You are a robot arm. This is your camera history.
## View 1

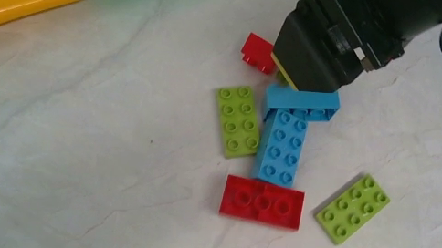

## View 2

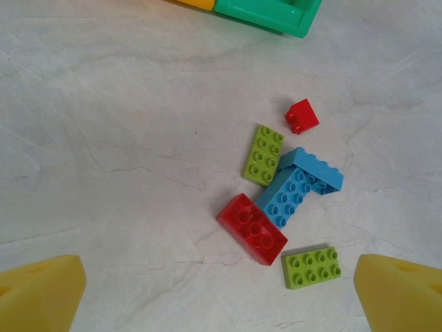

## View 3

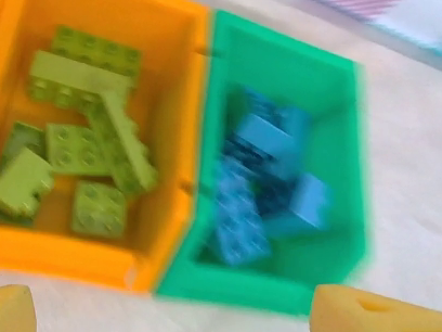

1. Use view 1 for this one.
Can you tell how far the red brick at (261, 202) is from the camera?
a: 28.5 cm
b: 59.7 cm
a: 28.5 cm
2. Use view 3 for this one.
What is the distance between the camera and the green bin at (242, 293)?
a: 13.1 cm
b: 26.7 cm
b: 26.7 cm
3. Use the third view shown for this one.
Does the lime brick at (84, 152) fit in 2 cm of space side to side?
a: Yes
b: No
b: No
